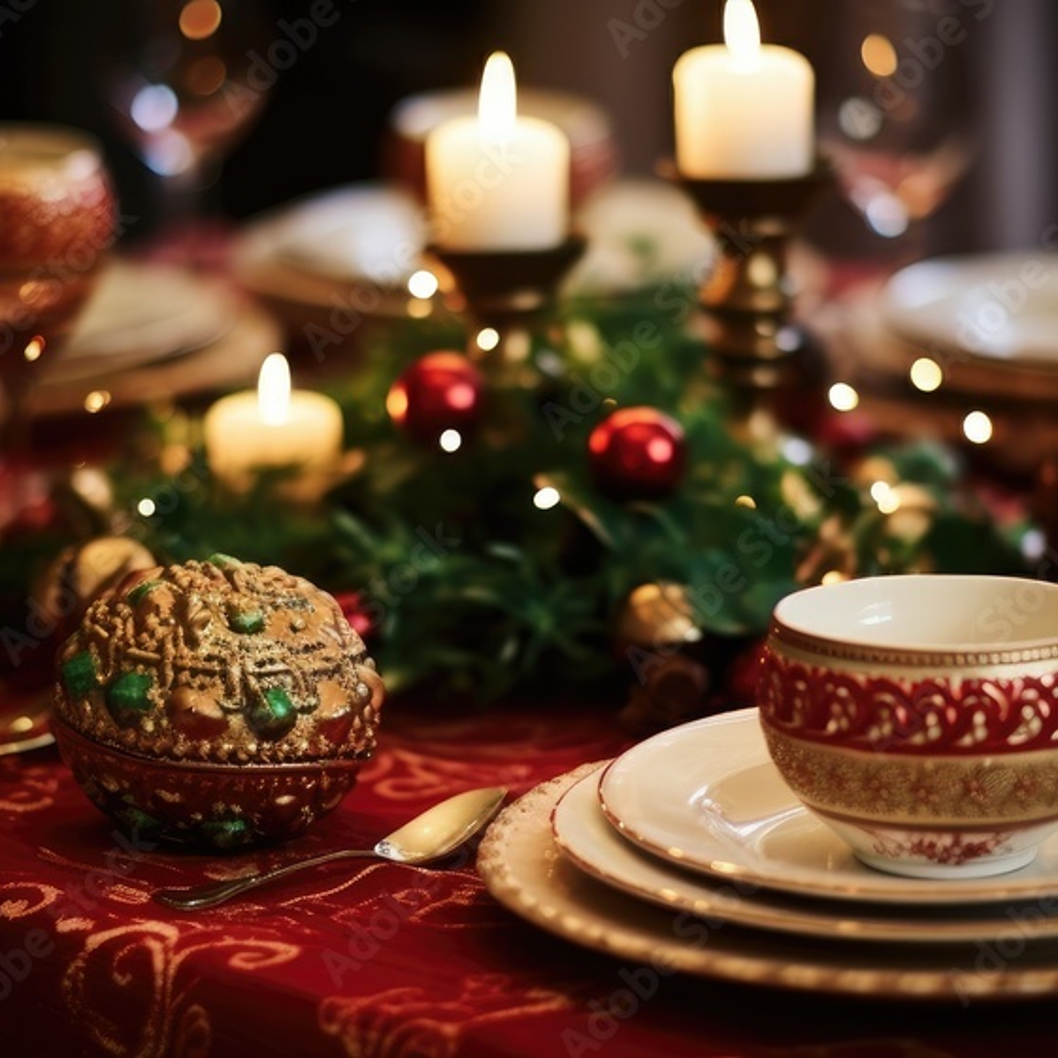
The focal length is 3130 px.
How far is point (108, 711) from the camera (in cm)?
112.7
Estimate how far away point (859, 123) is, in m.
1.84
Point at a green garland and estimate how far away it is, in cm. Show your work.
Position in the image: (581, 547)
Endpoints: (121, 517), (1011, 532)
Apparent span = sqrt((1011 - 121)**2 + (532 - 517)**2) = 890 px
Real span ~ 39.1 cm
Depth = focal length * real span / apparent span = 3130 * 39.1 / 890 = 137.5 cm
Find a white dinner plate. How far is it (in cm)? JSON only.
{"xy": [945, 970], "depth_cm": 97.6}
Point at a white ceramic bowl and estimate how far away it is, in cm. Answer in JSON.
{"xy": [943, 715], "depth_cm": 99.9}
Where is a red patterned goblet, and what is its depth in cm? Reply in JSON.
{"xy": [2, 257], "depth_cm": 149.6}
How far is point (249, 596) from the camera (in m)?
1.14
